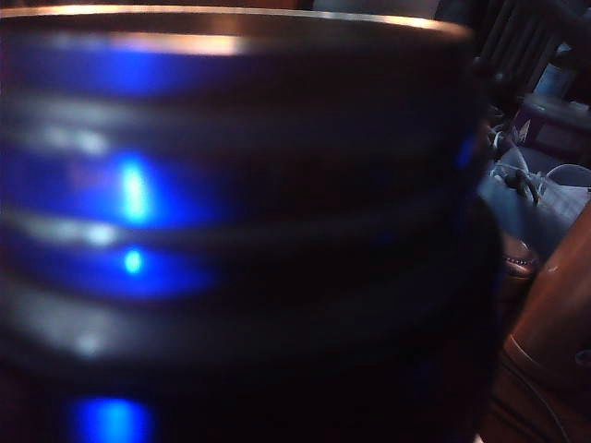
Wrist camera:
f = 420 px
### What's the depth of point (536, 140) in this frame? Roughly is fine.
Point (536, 140) sits about 0.61 metres away.

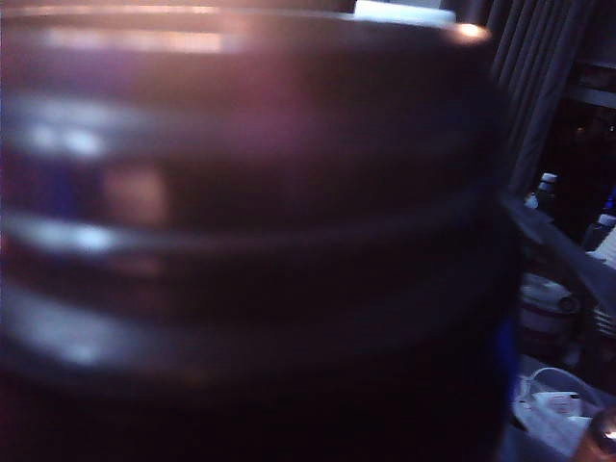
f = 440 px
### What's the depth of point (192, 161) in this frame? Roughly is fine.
Point (192, 161) sits about 0.22 metres away.

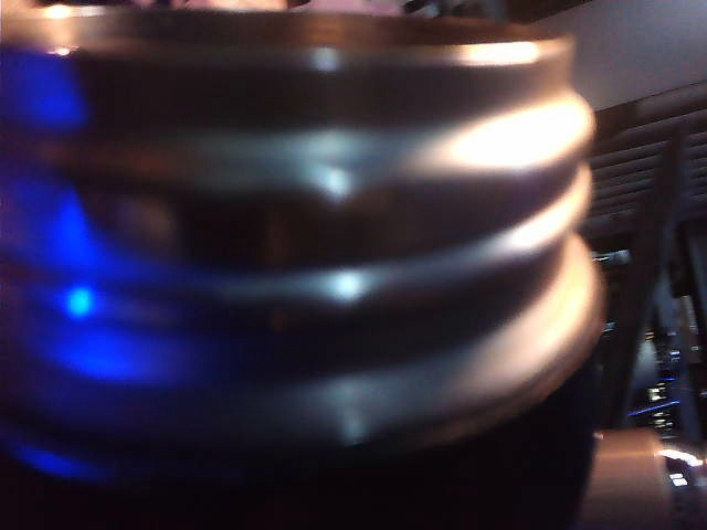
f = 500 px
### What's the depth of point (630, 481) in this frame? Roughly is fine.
Point (630, 481) sits about 0.28 metres away.

